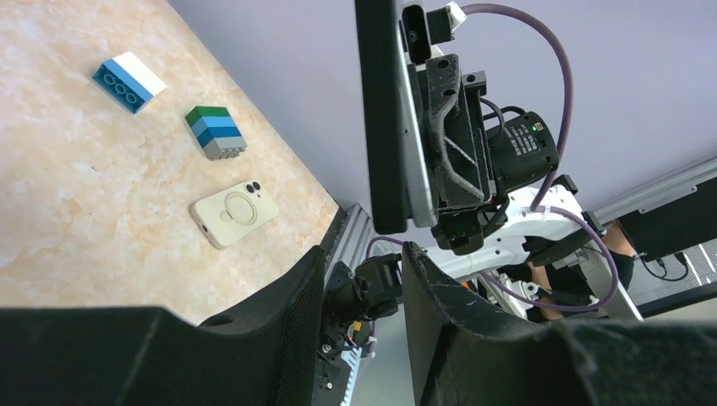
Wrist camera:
<question>What gripper opening do I need for the phone near [230, 213]?
[1] 0.04 m
[2] 0.07 m</question>
<answer>2</answer>
